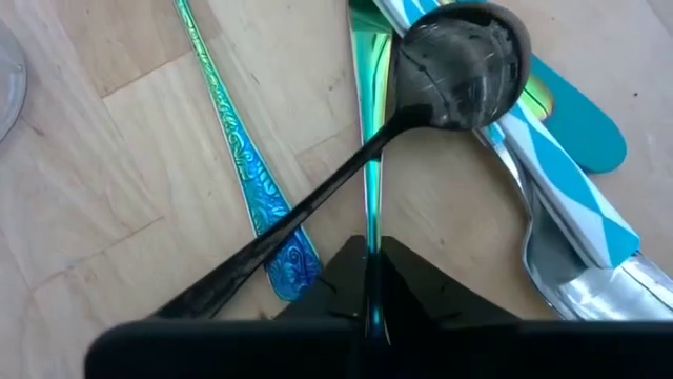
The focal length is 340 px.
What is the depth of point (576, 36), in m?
0.09
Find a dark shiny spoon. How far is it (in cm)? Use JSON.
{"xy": [464, 53], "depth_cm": 9.1}
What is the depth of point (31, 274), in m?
0.08
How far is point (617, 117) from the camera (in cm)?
9.7
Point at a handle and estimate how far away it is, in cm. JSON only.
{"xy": [602, 231], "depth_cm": 9.1}
